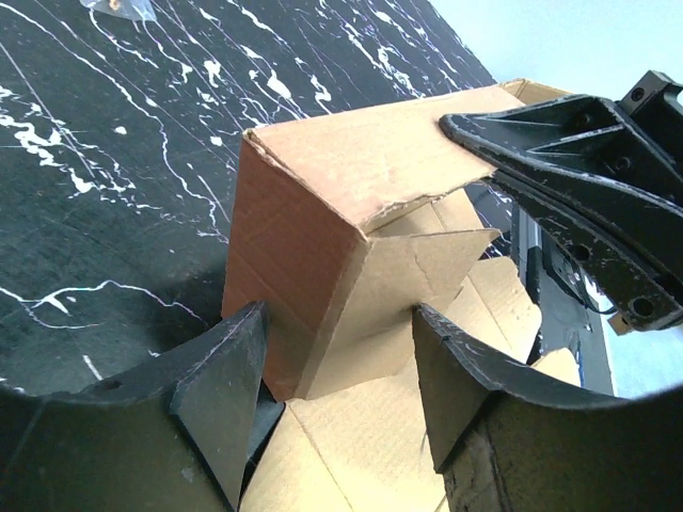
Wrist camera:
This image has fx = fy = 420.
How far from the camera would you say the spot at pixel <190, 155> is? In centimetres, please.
21.1 cm
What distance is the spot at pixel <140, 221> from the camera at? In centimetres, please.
18.0 cm
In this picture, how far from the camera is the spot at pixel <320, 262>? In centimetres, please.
12.7 cm
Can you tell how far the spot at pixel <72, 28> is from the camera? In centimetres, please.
19.8 cm
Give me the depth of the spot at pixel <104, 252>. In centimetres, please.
16.4 cm
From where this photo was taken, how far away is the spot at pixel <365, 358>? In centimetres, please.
18.1 cm
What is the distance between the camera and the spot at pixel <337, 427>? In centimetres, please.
19.7 cm
